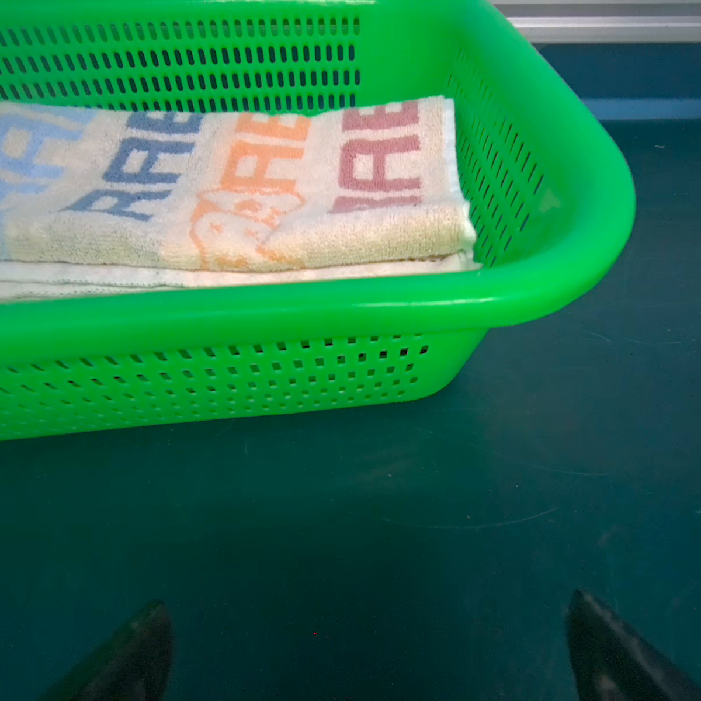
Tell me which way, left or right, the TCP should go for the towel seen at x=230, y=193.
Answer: left
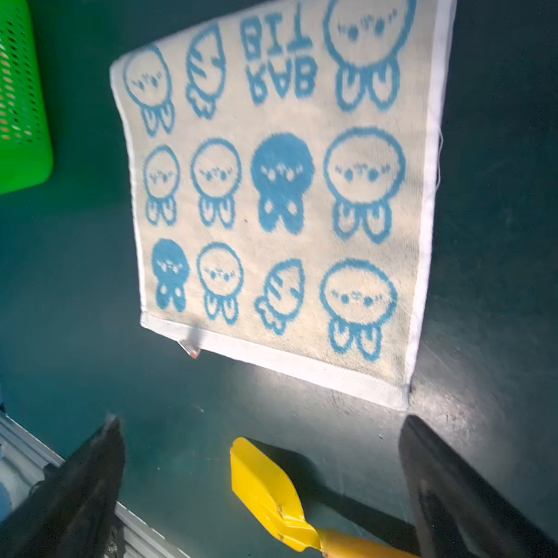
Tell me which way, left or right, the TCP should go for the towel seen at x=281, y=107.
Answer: right
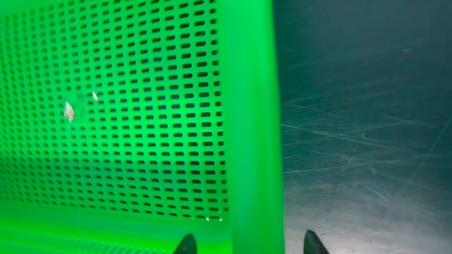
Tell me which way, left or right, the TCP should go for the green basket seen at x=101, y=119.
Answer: left
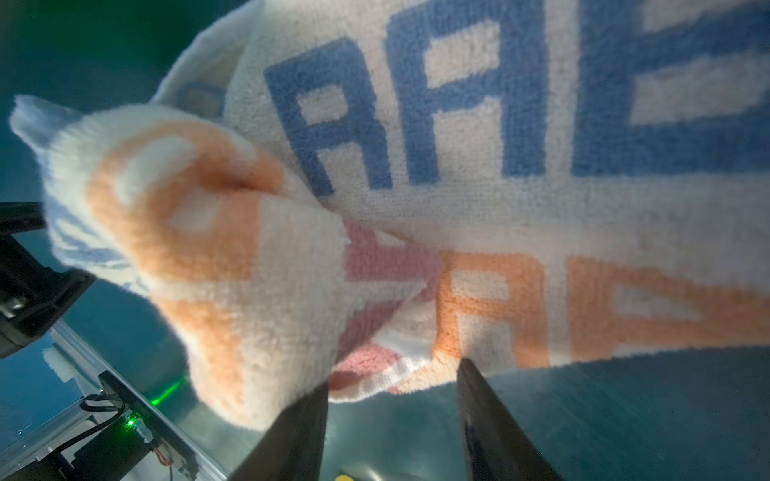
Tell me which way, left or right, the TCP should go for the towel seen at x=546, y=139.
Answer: right
